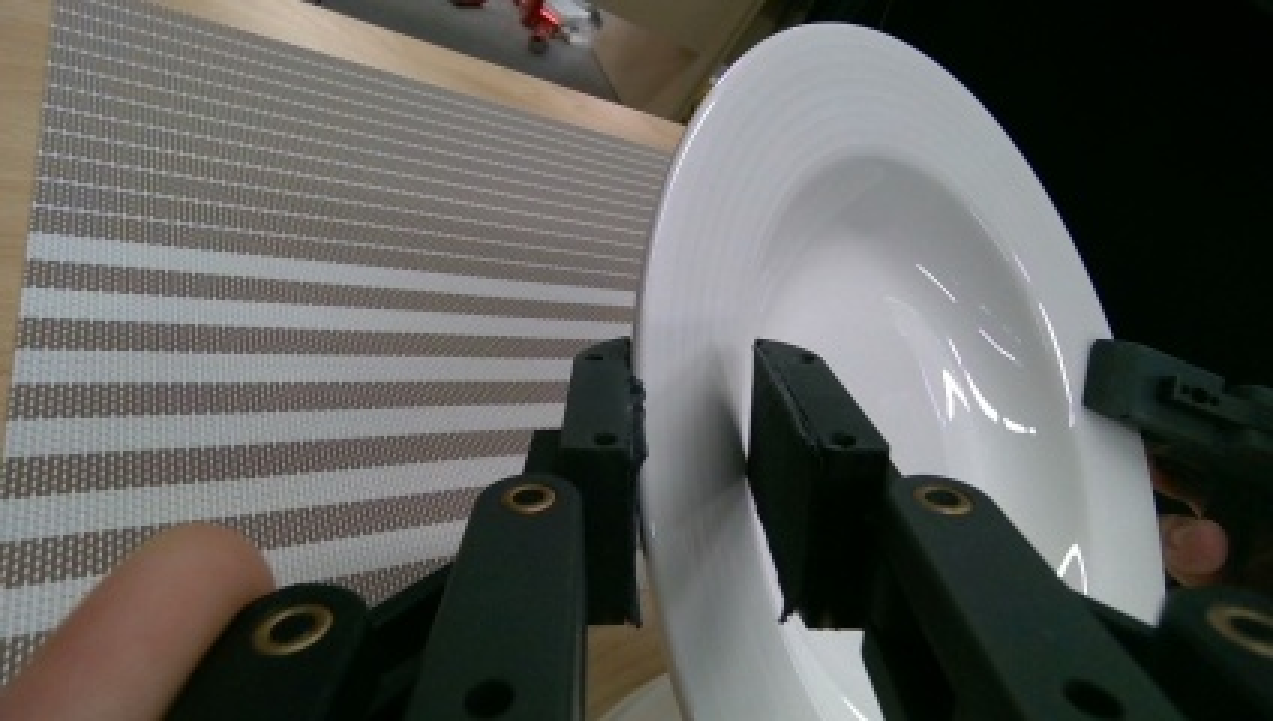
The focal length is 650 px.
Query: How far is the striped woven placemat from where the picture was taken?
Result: 23.8 cm.
